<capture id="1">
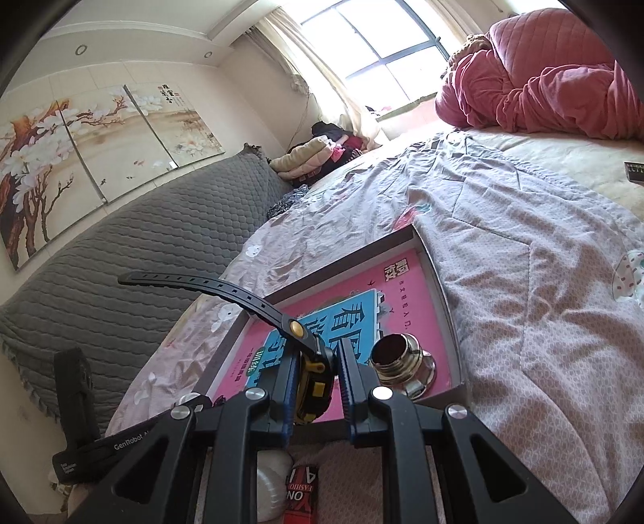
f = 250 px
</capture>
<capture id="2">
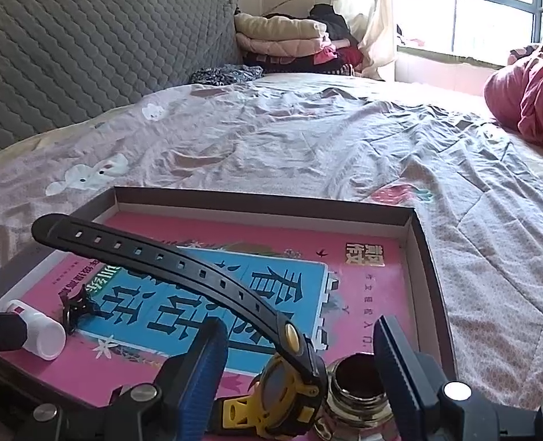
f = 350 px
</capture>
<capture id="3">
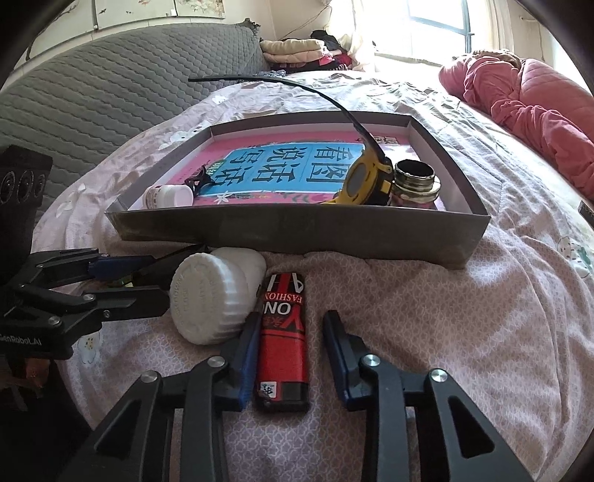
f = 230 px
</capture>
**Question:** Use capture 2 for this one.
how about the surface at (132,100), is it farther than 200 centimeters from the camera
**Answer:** Nope.

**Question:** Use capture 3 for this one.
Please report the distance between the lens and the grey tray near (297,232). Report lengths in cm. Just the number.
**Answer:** 12.5

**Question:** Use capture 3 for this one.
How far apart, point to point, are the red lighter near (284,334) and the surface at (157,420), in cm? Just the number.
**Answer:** 6.8

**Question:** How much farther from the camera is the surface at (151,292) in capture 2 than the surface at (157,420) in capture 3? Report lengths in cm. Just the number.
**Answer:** 18.7

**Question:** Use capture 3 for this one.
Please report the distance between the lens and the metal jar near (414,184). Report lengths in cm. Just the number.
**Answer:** 11.5

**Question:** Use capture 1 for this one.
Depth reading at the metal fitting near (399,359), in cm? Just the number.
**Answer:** 13.6

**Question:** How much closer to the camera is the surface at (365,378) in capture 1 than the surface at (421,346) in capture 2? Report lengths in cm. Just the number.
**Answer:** 9.3

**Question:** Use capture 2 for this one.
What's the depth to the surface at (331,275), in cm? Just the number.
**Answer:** 25.1

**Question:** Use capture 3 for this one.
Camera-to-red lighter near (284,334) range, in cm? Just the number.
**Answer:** 10.3

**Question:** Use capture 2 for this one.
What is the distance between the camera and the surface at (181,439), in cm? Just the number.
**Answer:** 6.6

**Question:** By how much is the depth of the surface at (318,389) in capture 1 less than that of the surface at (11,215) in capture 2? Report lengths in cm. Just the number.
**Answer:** 23.9

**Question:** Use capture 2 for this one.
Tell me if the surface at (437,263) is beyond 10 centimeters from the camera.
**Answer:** Yep.

